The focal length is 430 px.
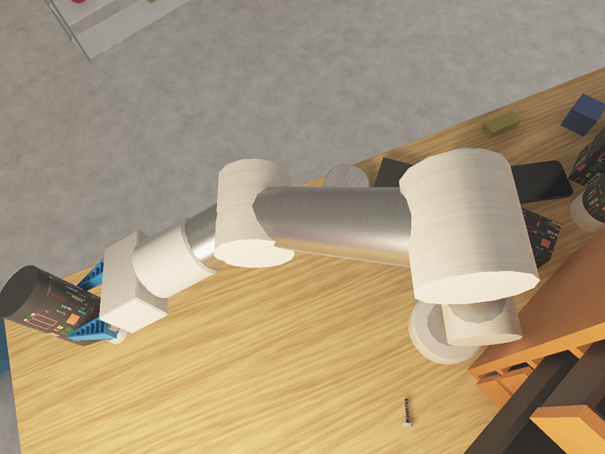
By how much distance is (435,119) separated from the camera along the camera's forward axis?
166.0cm

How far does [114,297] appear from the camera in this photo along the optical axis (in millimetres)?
478

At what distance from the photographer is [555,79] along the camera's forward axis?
1.714 m

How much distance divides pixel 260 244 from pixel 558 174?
632mm

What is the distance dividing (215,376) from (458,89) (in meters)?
1.497

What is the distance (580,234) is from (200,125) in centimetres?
135.7

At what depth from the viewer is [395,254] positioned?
0.342 metres

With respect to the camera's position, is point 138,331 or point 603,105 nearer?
point 138,331

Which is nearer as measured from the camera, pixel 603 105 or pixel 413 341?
pixel 413 341

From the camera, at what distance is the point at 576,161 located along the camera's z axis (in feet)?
2.626

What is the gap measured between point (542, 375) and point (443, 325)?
0.534 feet

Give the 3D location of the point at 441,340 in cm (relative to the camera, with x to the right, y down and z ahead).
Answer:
(20.4, 16.6, 63.8)

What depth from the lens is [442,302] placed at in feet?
1.131

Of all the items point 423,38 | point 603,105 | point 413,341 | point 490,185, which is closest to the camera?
point 490,185

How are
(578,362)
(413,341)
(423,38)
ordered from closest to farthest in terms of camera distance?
(578,362) → (413,341) → (423,38)

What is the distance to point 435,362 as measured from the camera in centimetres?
66.8

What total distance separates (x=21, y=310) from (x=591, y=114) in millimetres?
942

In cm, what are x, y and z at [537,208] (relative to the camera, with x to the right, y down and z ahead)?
(41.9, -3.3, 77.4)

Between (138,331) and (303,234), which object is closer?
(303,234)

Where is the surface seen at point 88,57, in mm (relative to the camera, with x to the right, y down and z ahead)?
(-913, -726, 1853)

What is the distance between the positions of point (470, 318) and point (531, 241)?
26.6 cm

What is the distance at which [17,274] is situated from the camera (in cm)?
50.1

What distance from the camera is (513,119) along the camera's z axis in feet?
2.719
